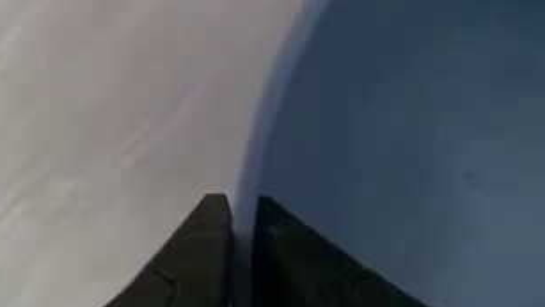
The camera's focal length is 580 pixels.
> Depth to the spot at x=300, y=240, please.
8.6 cm
> whats closer to the camera the spot at x=416, y=114 or the spot at x=50, y=265
the spot at x=416, y=114
> What is the depth value of the spot at x=508, y=295?
14.2 cm
> What's the range from the camera to the spot at x=242, y=226?
9.3 cm
> Find the distance between the spot at x=508, y=295 and the spot at x=63, y=130.
12.0 cm
> What's the distance to the spot at x=483, y=16 from the camera position?
12.7 cm
> Find the distance between the spot at x=63, y=130 and the camera.
15.8 cm
> Give the 3D distance separating the spot at x=242, y=226 and the spot at x=300, y=240.
1.2 cm
